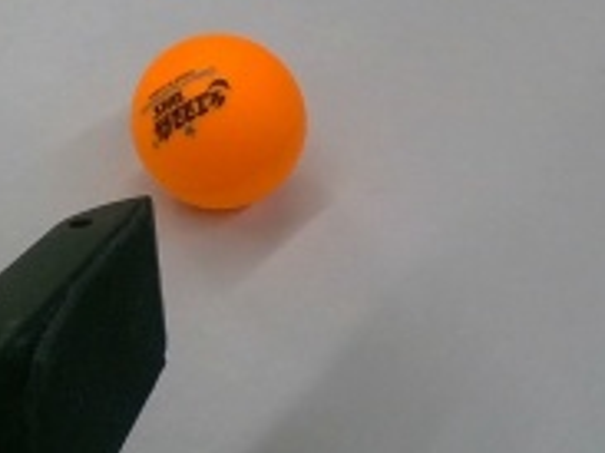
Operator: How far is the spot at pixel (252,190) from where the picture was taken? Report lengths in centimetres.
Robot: 16.2
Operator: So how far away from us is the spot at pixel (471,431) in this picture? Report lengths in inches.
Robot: 6.0
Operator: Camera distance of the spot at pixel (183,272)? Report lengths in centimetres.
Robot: 17.0
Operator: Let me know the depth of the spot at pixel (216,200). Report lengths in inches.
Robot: 6.4
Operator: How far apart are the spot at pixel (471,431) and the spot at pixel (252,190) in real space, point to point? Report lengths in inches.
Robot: 2.8
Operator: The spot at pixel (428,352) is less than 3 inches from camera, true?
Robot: No.
